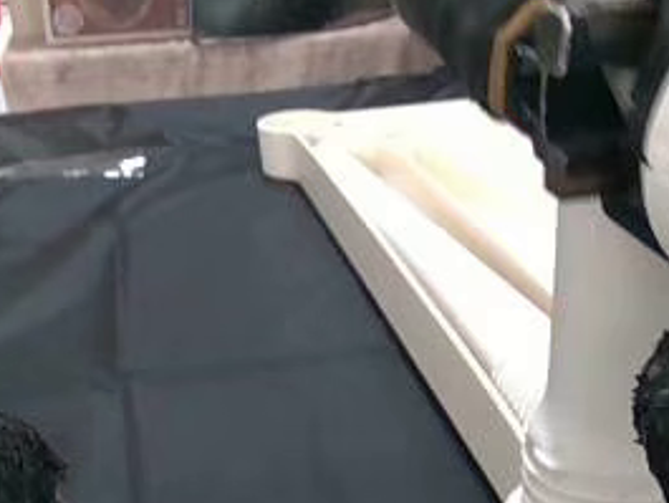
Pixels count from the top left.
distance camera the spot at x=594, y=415 23.8 cm
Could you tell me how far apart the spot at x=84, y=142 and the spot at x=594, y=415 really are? 59.2 cm
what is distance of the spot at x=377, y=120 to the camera 67.0 cm
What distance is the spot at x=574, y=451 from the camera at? 24.3 cm
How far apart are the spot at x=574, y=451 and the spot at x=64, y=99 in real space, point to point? 97.9 cm
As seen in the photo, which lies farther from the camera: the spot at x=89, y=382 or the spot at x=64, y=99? The spot at x=64, y=99
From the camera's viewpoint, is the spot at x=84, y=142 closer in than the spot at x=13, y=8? Yep
